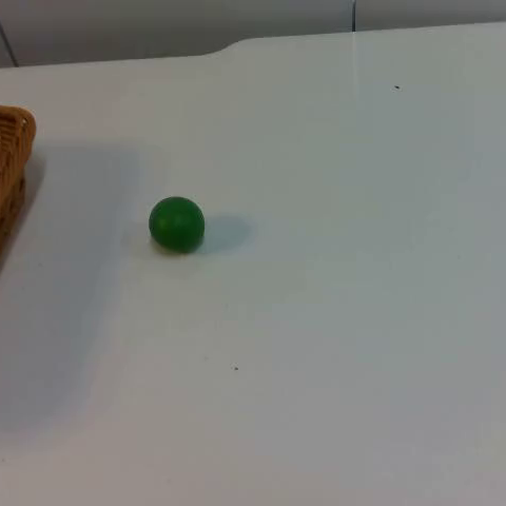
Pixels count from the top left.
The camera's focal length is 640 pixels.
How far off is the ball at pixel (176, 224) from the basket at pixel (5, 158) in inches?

5.4 inches

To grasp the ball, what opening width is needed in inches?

1.7 inches

